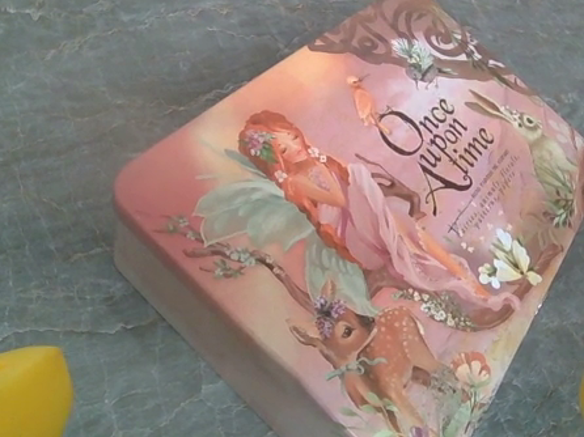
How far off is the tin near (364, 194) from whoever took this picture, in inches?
about 9.6 inches
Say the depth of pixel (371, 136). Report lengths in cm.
about 26.0 centimeters
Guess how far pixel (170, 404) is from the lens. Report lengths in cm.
about 26.1 centimeters
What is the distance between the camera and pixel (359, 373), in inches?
about 8.1 inches
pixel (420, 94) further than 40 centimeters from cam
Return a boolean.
false
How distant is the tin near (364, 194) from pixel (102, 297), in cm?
about 14.3 centimeters
